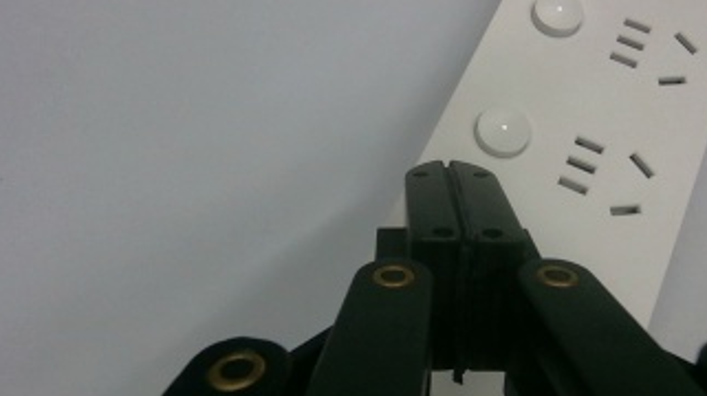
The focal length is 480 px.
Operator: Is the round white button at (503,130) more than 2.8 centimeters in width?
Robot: no
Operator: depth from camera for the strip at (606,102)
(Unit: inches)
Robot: 5.1 inches
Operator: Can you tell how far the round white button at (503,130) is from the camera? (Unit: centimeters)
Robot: 12.7 centimeters
